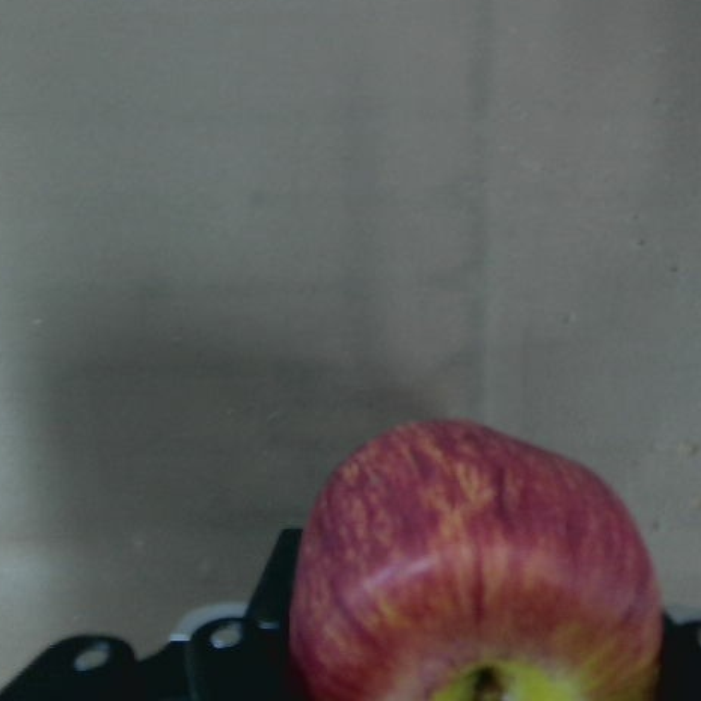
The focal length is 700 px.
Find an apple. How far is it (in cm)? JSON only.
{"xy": [475, 569], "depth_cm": 10.1}
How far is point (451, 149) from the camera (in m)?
0.156
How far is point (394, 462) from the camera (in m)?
0.116
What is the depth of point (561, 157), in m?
0.156
